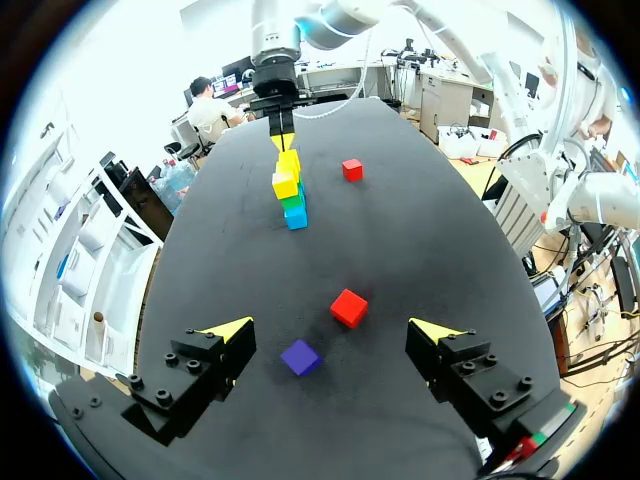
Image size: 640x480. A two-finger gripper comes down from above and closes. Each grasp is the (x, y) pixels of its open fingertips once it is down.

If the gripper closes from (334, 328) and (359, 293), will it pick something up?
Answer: Yes

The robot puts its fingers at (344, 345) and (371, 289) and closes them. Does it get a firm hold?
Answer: Yes

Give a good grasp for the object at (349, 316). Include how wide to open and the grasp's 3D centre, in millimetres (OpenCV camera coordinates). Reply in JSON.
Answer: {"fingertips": [[332, 299], [368, 324]], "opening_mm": 54, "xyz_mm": [24, 80, 242]}

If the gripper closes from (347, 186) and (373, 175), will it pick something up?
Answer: No

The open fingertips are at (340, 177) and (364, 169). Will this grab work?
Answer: Yes

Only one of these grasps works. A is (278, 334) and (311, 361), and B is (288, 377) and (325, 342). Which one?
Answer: B

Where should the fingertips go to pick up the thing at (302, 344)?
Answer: [[289, 343], [321, 375]]

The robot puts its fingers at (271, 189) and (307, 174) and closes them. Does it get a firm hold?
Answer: Yes

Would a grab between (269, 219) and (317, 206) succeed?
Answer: No

